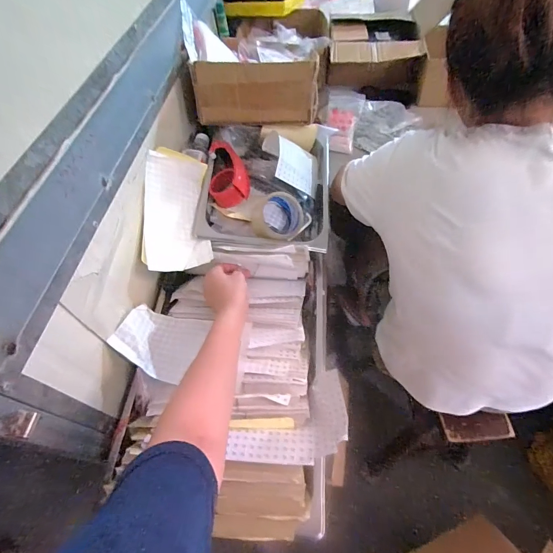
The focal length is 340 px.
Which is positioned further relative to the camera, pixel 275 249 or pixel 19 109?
pixel 275 249

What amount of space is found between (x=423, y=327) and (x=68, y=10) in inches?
27.12

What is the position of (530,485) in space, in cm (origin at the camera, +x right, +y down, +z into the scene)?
(83.0, 68.4, 110.2)

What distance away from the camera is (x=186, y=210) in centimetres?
65.3

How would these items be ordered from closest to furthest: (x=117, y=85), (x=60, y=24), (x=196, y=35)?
(x=60, y=24), (x=117, y=85), (x=196, y=35)

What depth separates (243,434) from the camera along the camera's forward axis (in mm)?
492

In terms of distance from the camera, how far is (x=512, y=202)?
445 mm

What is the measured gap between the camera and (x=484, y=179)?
45.2 centimetres

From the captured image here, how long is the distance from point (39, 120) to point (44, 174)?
64 mm

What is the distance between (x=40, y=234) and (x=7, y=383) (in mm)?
158

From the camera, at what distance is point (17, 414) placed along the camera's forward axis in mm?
354

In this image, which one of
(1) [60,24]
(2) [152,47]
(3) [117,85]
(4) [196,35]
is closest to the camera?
(1) [60,24]

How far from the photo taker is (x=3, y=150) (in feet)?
1.099

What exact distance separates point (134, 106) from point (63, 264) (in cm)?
30.0

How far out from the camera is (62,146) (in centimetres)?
39.7

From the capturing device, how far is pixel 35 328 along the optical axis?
1.223 feet

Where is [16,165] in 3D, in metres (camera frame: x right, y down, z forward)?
(-0.263, -0.113, 0.341)

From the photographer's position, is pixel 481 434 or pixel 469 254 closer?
pixel 469 254

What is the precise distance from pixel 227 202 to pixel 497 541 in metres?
1.000

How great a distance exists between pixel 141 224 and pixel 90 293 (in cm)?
17.2

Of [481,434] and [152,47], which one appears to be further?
[481,434]

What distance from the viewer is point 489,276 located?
1.540 ft

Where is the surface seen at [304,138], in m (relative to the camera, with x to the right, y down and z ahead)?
(0.062, -0.313, 0.763)
